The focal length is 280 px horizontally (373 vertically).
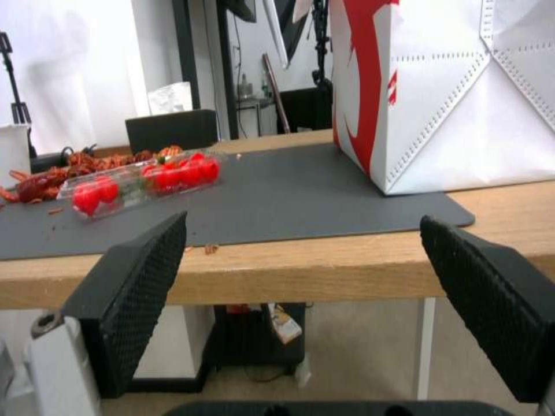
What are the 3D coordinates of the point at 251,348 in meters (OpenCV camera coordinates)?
(-0.118, 0.449, 1.203)

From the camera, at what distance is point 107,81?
2.686 feet

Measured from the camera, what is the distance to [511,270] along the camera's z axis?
0.260ft

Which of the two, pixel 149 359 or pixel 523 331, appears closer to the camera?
pixel 523 331

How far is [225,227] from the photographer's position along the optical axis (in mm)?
268

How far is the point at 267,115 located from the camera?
228.9 cm

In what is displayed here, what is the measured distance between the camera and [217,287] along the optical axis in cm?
20.9

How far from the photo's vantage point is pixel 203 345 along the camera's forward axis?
1.22 meters

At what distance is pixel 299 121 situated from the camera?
276.6 centimetres

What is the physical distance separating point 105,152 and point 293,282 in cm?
87.8

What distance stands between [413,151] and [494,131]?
0.252 ft

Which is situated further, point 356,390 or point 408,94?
point 356,390

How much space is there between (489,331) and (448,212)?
0.17 metres

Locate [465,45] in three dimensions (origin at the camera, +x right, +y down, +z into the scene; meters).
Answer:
(0.169, -0.111, 0.252)

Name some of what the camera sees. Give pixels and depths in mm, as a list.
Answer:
- takeout bag (462, 86): 259 mm

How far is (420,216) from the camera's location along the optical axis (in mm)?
234

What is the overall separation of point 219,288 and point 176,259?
0.10 metres
